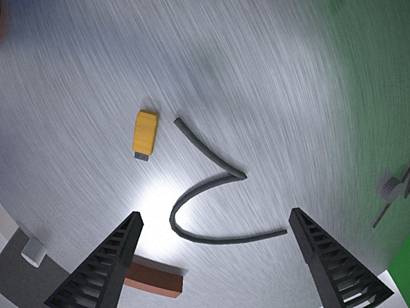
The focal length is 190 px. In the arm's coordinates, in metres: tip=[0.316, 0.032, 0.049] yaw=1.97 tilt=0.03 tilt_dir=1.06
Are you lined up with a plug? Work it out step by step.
Plug: pixel (145, 134)
Going straight down, the gripper lands at: (212, 148)
Error right in the picture ≈ -0.061 m
Error up in the picture ≈ 0.020 m
Picture right, in the arm's axes = (cos(yaw), sin(yaw)) = (cos(1.97), sin(1.97)) = (-0.389, 0.921)
Picture up, in the arm's axes = (-sin(yaw), cos(yaw)) = (-0.921, -0.389)
Move = error right · picture right + error up · picture up = -0.061 · (-0.389, 0.921) + 0.020 · (-0.921, -0.389) = (0.005, -0.064) m
New position = tip + move = (0.316, 0.032) + (0.005, -0.064) = (0.321, -0.032) m
Distance to move = √(0.005² + (-0.064)²) = 0.064 m
Lined up (within 0.02 m)? 0.064 ≥ 0.02, so no
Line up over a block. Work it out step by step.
Block: pixel (154, 280)
Going straight down, the gripper lands at: (212, 148)
Error right in the picture ≈ -0.111 m
Error up in the picture ≈ -0.242 m
Picture right, in the arm's axes = (cos(yaw), sin(yaw)) = (cos(1.97), sin(1.97)) = (-0.389, 0.921)
Picture up, in the arm's axes = (-sin(yaw), cos(yaw)) = (-0.921, -0.389)
Move = error right · picture right + error up · picture up = -0.111 · (-0.389, 0.921) + (-0.242) · (-0.921, -0.389) = (0.266, -0.008) m
New position = tip + move = (0.316, 0.032) + (0.266, -0.008) = (0.582, 0.024) m
Distance to move = √(0.266² + (-0.008)²) = 0.266 m
Lined up before moving (within 0.02 m)? 0.266 ≥ 0.02, so no
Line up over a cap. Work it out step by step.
Cap: pixel (391, 190)
Going straight down, the gripper lands at: (212, 148)
Error right in the picture ≈ 0.285 m
Error up in the picture ≈ -0.080 m
Picture right, in the arm's axes = (cos(yaw), sin(yaw)) = (cos(1.97), sin(1.97)) = (-0.389, 0.921)
Picture up, in the arm's axes = (-sin(yaw), cos(yaw)) = (-0.921, -0.389)
Move = error right · picture right + error up · picture up = 0.285 · (-0.389, 0.921) + (-0.080) · (-0.921, -0.389) = (-0.037, 0.294) m
New position = tip + move = (0.316, 0.032) + (-0.037, 0.294) = (0.279, 0.326) m
Distance to move = √((-0.037)² + 0.294²) = 0.296 m
Lined up before moving (within 0.02 m)? 0.296 ≥ 0.02, so no
